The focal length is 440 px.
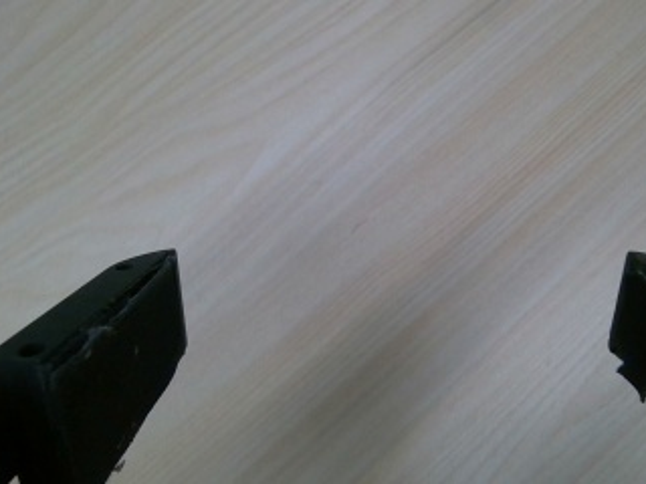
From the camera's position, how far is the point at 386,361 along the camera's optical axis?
0.562 feet

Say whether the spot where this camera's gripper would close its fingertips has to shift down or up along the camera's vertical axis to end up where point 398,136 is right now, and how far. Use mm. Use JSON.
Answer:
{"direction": "up", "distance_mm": 56}

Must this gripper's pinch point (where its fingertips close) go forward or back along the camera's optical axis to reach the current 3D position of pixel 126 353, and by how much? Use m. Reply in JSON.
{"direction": "back", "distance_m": 0.039}

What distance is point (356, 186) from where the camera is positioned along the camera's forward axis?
0.629ft

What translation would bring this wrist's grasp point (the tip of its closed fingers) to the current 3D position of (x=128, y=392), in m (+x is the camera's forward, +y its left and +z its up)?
(-0.038, 0.050, -0.017)

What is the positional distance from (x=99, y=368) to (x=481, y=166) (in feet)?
0.553

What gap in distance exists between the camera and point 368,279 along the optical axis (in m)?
0.180

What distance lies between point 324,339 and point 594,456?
0.111 m

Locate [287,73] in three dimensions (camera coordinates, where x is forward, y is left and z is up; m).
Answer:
(0.209, 0.016, 0.080)

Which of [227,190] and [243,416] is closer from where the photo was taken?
[243,416]

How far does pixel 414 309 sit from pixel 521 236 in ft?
0.183

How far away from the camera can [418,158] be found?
0.633ft

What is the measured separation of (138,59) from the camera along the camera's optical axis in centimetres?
21.7

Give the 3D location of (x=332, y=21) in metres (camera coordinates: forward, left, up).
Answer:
(0.215, -0.005, 0.109)

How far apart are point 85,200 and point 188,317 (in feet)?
0.237

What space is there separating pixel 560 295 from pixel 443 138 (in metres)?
0.084

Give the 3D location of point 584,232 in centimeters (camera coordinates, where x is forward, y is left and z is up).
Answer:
(17.8, -11.2, 0.4)

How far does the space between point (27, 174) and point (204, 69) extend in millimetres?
92

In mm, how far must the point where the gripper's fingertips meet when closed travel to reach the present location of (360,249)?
72

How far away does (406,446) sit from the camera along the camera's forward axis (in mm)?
163

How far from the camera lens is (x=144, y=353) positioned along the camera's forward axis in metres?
0.078

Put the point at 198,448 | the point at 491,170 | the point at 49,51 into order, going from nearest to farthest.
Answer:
the point at 198,448, the point at 491,170, the point at 49,51

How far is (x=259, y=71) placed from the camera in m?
0.210

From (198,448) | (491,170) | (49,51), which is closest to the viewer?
(198,448)

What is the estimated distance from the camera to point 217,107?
20.7cm

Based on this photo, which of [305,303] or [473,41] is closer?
[305,303]
